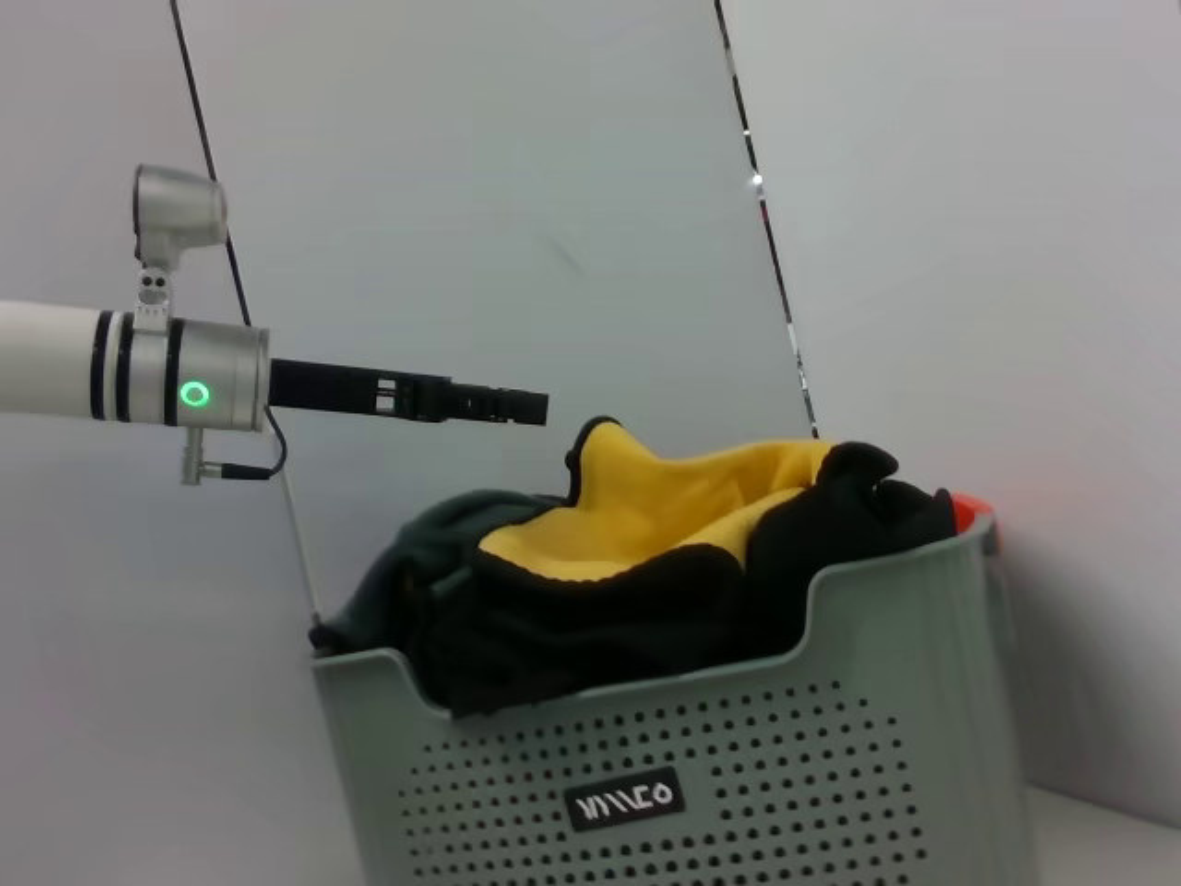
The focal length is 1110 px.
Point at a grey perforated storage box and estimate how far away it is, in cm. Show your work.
Position in the image: (846, 761)
Edge pixels: (359, 840), (1007, 701)
Span in pixels = sqrt((1007 - 359)^2 + (840 - 701)^2) = 663 px
Real span: about 32.2 cm
Depth = focal length * real span / span in pixels = 1110 * 32.2 / 663 = 53.9 cm
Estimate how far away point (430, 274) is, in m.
0.769
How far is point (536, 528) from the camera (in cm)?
61.4
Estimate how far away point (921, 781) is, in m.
0.501
